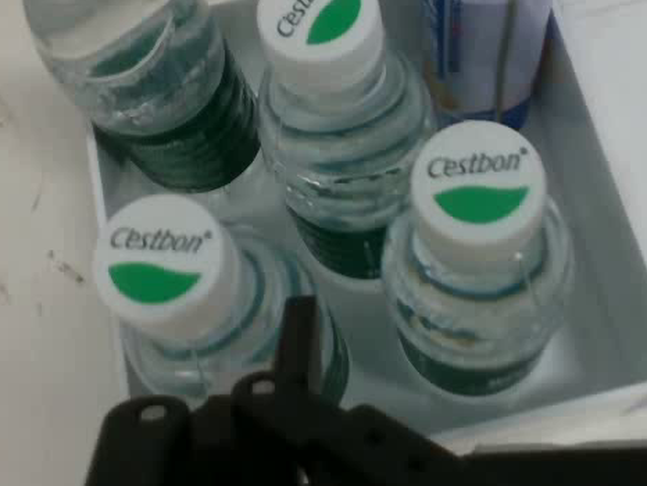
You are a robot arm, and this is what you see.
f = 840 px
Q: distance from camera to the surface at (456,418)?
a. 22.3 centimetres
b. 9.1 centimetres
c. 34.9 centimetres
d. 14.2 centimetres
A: c
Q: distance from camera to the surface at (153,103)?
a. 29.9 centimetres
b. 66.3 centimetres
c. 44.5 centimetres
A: a
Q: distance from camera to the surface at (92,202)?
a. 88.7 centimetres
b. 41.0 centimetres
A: b
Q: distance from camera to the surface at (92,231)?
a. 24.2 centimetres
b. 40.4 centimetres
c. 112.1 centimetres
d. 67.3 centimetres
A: b
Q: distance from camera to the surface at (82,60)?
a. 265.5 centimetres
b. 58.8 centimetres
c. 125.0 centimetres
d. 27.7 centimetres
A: d
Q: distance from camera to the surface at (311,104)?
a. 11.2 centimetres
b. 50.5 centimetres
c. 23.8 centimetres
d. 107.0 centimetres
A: c
